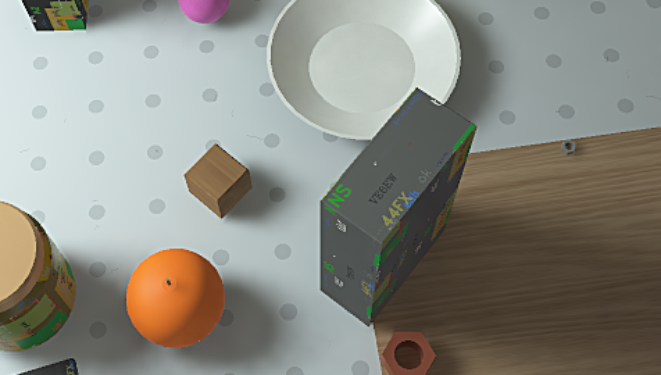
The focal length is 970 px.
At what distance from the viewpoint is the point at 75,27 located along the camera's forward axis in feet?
2.627

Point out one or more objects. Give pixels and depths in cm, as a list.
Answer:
- box (392,204): 55.8 cm
- nut (415,343): 68.6 cm

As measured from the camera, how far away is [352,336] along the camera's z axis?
0.704 m

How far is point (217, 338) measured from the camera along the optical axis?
702mm

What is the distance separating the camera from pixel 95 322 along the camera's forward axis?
0.705 metres

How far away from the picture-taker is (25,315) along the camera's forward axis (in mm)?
638

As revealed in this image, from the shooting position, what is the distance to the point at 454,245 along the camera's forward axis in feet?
2.398

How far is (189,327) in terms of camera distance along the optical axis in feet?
2.144

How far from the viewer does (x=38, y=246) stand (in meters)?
0.626
